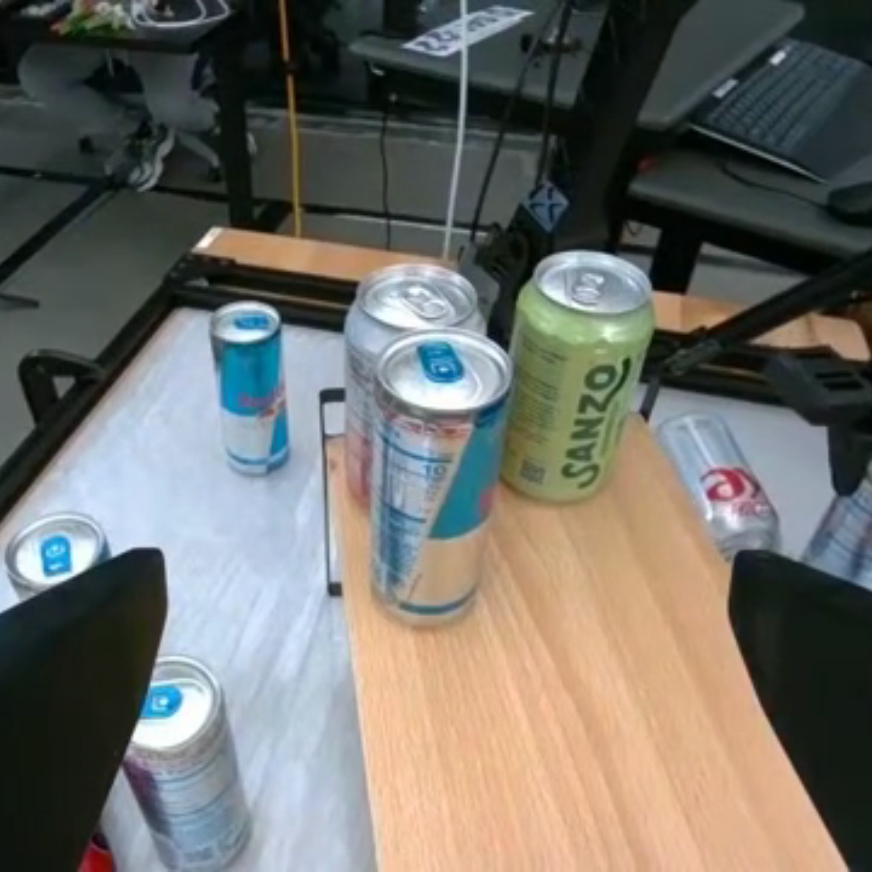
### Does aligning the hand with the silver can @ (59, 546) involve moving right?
Nope

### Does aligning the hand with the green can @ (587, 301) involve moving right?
Yep

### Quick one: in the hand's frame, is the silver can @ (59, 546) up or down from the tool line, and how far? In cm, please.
Down: 13.9cm

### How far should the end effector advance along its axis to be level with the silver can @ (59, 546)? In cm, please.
About 27.7cm

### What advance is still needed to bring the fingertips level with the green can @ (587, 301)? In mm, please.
About 264mm

